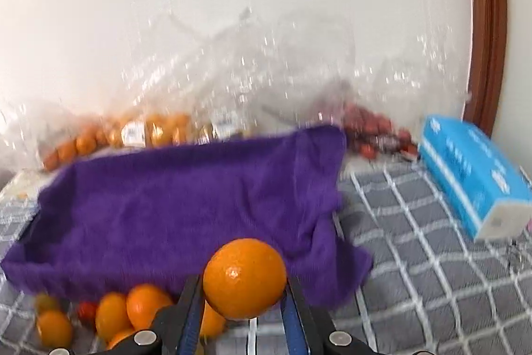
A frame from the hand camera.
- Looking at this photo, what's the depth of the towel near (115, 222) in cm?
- Somewhere near 31.0 cm.
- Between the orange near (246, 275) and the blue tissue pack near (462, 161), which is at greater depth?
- I'd go with the blue tissue pack.
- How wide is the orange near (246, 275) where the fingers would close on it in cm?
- I'd estimate 3.3 cm.
